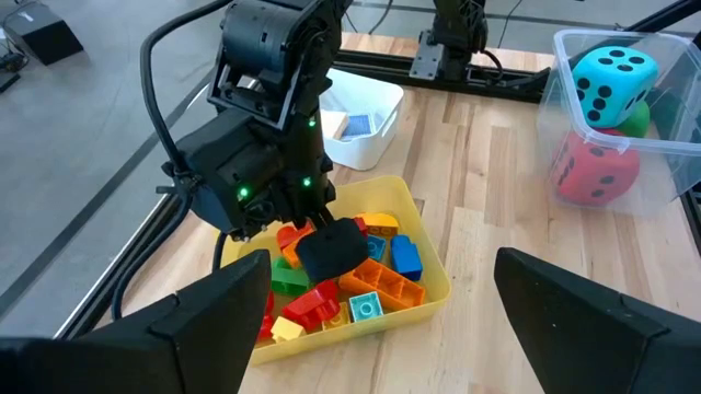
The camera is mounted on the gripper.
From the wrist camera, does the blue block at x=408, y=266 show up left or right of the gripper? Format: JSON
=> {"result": "right"}
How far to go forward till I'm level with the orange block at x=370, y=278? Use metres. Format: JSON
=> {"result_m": 0.263}
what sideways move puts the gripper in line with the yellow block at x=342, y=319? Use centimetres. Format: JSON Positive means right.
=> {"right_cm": -2.4}
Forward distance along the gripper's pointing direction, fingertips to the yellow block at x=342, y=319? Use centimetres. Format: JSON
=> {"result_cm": 23.7}
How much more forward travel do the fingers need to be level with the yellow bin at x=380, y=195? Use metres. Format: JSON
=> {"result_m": 0.378}
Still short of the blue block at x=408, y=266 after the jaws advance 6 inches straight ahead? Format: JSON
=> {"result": true}
